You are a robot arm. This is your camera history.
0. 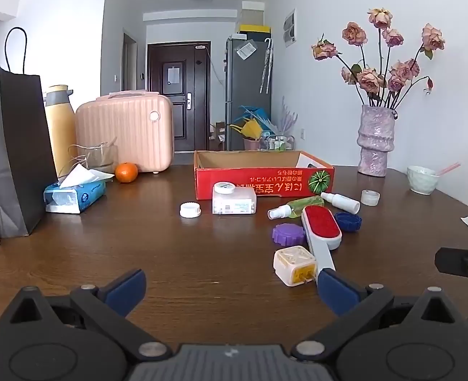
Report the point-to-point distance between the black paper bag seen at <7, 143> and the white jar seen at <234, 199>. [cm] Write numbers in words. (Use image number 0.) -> Forty-five centimetres.
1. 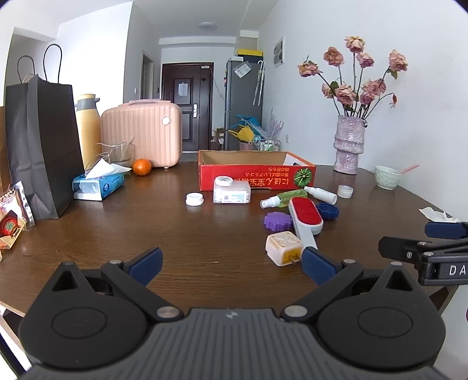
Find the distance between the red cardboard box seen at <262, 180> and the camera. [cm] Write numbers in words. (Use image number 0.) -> Sixty centimetres.
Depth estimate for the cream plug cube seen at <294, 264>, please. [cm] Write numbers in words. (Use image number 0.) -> Thirty-one centimetres.
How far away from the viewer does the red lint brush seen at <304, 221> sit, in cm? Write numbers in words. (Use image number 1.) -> Thirty-eight centimetres.
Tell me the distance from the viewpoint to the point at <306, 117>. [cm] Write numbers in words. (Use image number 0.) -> Two hundred ten centimetres.
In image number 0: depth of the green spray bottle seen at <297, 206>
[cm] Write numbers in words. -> Fifty centimetres.
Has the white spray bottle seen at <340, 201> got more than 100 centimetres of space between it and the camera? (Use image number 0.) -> No.
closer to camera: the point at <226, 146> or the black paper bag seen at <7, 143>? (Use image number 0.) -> The black paper bag seen at <7, 143>.
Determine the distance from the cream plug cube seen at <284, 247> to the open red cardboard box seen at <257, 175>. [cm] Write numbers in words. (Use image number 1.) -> Thirty-one centimetres.
